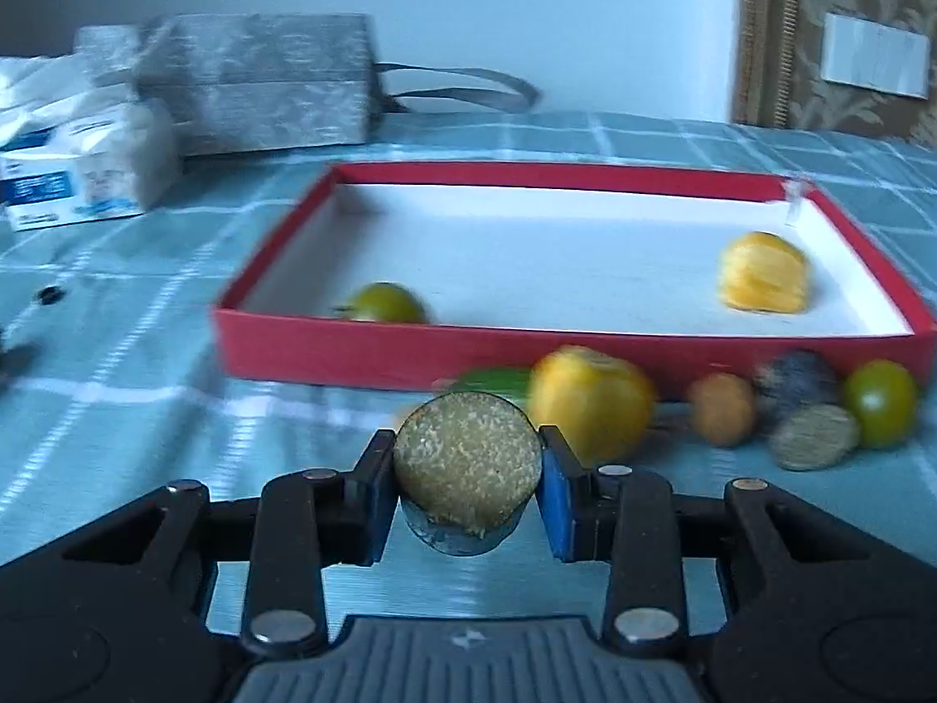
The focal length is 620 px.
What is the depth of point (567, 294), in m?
0.305
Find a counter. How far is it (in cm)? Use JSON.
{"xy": [929, 540], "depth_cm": 15.7}
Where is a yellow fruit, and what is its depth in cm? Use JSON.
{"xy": [594, 403], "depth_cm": 18.6}
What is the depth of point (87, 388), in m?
0.242
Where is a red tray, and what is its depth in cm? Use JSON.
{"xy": [391, 353], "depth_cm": 23.0}
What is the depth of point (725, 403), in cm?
20.4
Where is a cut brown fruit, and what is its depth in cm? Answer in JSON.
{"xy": [467, 463], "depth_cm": 12.3}
